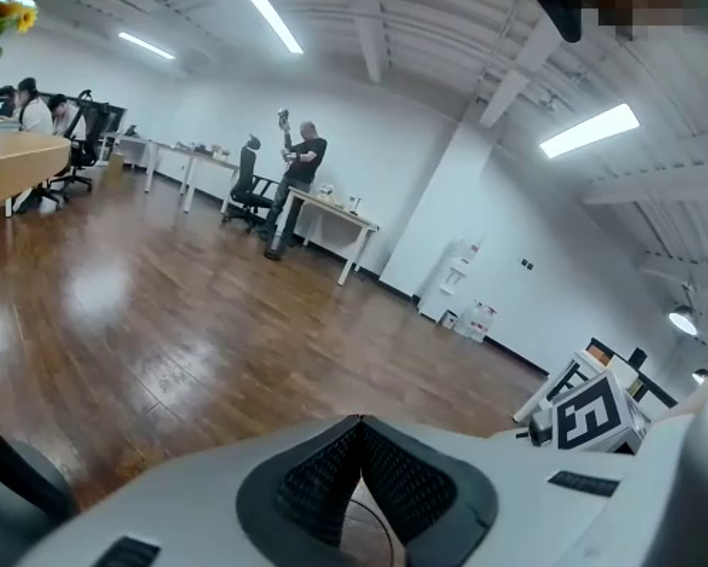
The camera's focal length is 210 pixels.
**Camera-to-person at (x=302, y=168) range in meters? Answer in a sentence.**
The range from the camera to the person at (x=302, y=168) is 2.40 meters.

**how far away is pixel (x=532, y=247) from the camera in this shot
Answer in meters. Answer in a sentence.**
Relative to the camera, pixel (x=532, y=247) sits at a depth of 2.48 meters.

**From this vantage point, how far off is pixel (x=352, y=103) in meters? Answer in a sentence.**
Pixel (x=352, y=103) is at a depth of 2.62 meters.

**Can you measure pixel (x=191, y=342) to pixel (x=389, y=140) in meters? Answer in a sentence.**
Pixel (x=191, y=342) and pixel (x=389, y=140) are 3.09 meters apart.

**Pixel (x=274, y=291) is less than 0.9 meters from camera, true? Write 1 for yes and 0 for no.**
0

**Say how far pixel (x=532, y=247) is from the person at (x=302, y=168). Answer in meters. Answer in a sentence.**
Taking depth into account, pixel (x=532, y=247) and the person at (x=302, y=168) are 3.16 meters apart.

